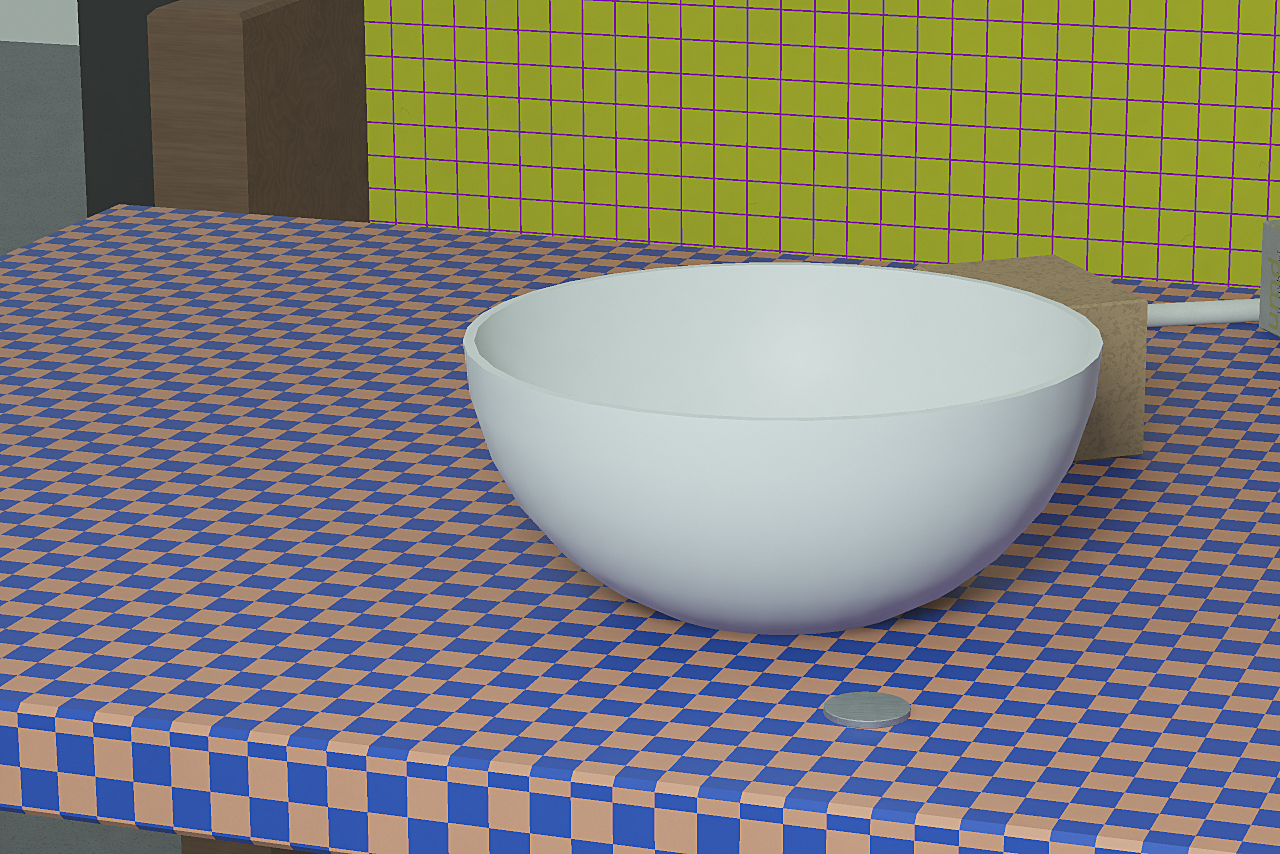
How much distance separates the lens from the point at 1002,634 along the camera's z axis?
3.240ft

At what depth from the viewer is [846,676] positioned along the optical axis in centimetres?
95.6

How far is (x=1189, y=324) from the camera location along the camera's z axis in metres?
1.304

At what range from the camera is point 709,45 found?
5.565 ft

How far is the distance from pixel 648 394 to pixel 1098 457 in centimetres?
15.5

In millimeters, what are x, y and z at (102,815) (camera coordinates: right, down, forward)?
(-135, 97, 939)

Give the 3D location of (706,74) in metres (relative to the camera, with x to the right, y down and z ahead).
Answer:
(0.030, -0.160, 1.700)

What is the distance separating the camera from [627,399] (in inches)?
42.20

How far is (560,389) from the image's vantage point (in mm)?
1057

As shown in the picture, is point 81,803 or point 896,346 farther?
point 896,346

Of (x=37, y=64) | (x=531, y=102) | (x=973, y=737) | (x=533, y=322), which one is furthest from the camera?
(x=37, y=64)

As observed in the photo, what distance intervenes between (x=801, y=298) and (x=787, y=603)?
15.0 cm

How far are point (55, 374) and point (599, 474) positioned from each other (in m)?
0.358

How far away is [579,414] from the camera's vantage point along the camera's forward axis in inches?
37.07

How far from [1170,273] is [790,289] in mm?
598

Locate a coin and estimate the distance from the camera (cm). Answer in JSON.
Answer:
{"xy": [867, 710], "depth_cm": 92.6}

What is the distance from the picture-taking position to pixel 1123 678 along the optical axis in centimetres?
95.4

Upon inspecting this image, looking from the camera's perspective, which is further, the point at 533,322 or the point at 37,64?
the point at 37,64
